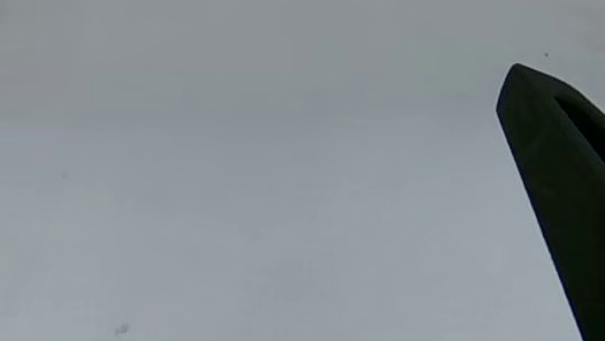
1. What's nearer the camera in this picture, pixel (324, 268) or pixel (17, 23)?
pixel (324, 268)
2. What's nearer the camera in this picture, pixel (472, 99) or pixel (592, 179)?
pixel (592, 179)
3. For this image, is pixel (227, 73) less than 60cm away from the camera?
yes
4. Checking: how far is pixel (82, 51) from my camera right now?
~34.1cm
